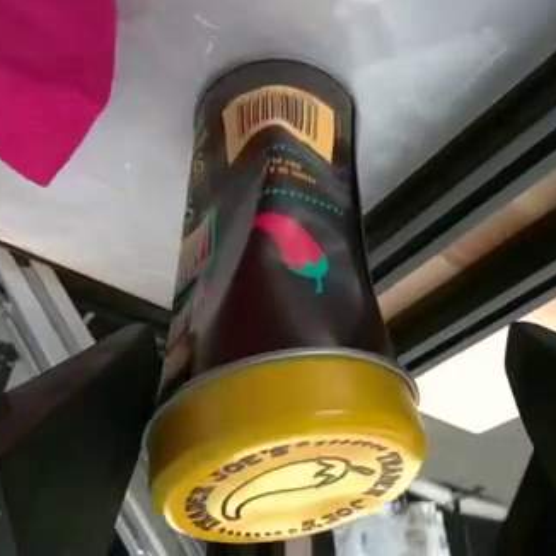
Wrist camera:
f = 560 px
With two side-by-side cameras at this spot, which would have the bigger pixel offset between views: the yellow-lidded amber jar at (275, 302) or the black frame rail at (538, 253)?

The yellow-lidded amber jar

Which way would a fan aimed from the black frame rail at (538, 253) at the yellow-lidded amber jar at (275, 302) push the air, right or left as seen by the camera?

Left

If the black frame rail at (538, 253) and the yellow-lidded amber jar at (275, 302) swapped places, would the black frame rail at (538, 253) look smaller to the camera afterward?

No

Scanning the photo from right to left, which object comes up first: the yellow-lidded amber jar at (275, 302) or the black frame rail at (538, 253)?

The black frame rail

